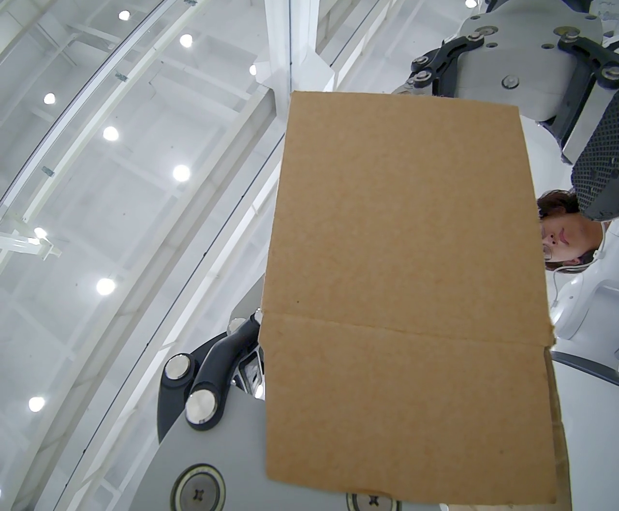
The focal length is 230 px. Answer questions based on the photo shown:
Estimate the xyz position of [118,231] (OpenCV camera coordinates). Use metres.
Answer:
(-2.559, -0.242, 3.338)

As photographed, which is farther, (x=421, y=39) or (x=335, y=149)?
(x=421, y=39)

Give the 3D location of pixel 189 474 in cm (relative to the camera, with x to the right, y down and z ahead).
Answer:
(-2.2, 4.9, 4.7)

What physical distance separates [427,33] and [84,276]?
6.655 meters

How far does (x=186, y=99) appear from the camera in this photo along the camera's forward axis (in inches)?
132.49

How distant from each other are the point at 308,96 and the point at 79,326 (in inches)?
186.74

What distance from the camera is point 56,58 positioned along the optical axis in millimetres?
2913

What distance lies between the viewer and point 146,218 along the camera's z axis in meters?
3.362

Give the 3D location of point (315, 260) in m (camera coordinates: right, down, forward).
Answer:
(0.005, 0.003, 0.058)

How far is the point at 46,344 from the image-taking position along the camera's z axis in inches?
129.42

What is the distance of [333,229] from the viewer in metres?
0.060

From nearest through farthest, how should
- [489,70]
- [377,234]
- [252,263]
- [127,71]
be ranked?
[377,234], [489,70], [127,71], [252,263]

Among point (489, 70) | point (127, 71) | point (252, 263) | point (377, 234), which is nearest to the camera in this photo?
point (377, 234)

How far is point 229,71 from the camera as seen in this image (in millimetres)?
3357

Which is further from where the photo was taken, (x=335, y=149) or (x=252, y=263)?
(x=252, y=263)

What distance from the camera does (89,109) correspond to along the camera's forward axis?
2675 millimetres

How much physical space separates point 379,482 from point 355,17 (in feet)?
17.452

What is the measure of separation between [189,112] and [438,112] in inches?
164.06

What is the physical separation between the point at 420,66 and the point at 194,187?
3.382 m

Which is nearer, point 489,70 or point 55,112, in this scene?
point 489,70

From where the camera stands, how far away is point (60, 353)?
332.2 cm

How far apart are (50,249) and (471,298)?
15.349 ft

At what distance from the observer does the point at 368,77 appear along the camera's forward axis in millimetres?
3635
